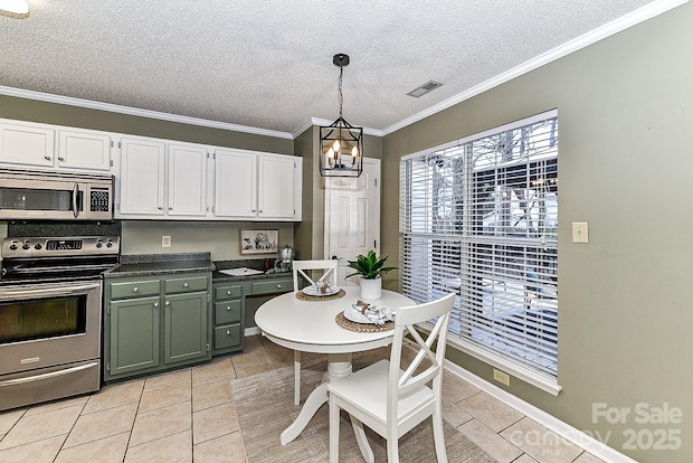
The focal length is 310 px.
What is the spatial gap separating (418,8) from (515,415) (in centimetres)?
273

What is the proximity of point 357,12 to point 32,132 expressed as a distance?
2863 mm

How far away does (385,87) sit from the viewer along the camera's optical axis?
2.66 metres

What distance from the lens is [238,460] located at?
1.81 m

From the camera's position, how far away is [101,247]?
301 centimetres

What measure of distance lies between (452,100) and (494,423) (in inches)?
103

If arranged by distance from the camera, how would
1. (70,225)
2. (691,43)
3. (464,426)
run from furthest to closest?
1. (70,225)
2. (464,426)
3. (691,43)

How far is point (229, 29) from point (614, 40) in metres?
2.29

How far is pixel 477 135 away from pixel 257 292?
262 cm

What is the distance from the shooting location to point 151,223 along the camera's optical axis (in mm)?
3335

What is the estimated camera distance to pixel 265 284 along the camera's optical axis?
132 inches

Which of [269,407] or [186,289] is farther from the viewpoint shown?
[186,289]

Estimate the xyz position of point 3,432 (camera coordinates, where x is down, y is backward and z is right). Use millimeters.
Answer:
(1307, -2049, -2232)

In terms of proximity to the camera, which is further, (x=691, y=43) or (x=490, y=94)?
(x=490, y=94)

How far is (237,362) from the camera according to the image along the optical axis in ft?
10.1

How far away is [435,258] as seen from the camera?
3094 mm

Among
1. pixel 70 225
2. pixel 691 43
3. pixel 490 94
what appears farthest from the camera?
pixel 70 225

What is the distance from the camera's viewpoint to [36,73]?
2452 millimetres

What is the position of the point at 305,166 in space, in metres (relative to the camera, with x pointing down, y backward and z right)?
(-0.78, -3.69, -0.49)

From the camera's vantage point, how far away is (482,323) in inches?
102

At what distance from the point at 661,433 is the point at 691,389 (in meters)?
0.30

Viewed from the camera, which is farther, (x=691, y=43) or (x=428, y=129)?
(x=428, y=129)

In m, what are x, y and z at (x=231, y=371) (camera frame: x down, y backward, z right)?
(1.30, -2.88, -1.06)
